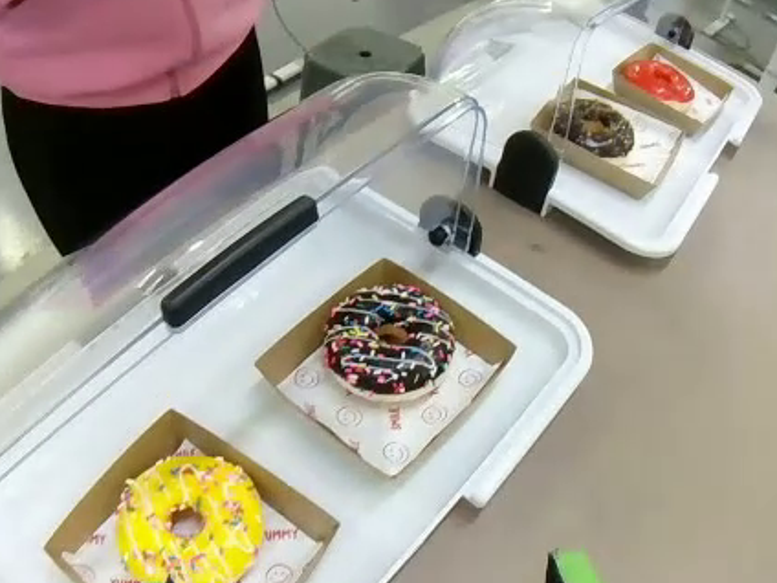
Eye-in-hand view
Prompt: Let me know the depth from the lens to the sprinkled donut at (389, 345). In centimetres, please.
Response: 46.2 centimetres

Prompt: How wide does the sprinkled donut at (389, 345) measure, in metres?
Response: 0.092 metres

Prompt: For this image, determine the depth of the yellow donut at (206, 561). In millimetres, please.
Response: 380 millimetres

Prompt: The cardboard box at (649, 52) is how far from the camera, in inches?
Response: 29.2 inches

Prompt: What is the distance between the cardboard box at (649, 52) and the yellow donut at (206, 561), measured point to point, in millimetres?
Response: 811 millimetres

